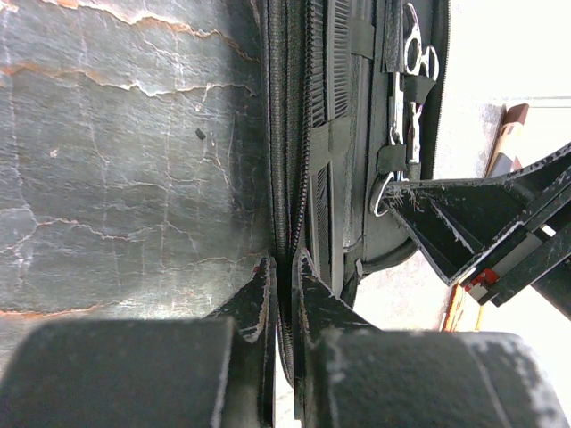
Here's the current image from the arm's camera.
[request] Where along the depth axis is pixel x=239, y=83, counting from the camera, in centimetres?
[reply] About 14.5 cm
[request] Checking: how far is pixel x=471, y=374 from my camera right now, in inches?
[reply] About 1.2 in
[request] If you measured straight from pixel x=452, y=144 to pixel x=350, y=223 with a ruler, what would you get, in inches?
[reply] About 8.7 in
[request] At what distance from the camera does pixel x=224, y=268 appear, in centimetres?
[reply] About 15.9 cm
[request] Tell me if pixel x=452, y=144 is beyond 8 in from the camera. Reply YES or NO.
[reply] YES
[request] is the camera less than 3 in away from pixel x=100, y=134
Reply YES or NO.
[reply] NO
